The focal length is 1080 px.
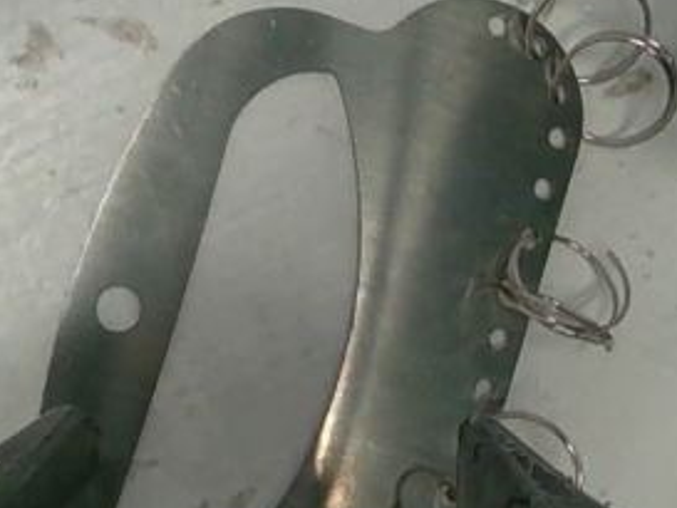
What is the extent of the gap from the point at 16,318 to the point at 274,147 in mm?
55

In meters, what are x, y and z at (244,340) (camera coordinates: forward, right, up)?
(0.194, -0.017, -0.016)

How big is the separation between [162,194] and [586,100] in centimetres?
8.5

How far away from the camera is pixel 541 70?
0.689ft

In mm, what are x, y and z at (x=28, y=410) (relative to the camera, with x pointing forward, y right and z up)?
(184, -54, -27)

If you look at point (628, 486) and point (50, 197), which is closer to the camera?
point (50, 197)

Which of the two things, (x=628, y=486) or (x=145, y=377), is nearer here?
(x=145, y=377)

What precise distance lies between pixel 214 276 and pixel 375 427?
0.042 meters

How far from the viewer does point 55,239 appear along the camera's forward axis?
0.611 feet

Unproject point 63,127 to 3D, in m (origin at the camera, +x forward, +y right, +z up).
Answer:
(0.187, -0.048, 0.022)

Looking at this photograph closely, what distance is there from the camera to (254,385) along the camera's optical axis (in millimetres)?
195

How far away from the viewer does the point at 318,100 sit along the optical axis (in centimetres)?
19.9

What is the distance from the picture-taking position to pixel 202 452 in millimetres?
192

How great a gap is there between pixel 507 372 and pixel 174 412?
0.064m

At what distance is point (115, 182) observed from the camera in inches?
7.43

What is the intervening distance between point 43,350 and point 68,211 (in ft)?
0.081

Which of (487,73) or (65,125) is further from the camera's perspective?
(487,73)

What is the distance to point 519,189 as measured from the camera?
209mm

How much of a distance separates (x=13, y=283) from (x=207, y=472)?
0.048m

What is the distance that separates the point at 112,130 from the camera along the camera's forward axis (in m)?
0.189

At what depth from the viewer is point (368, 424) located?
200mm
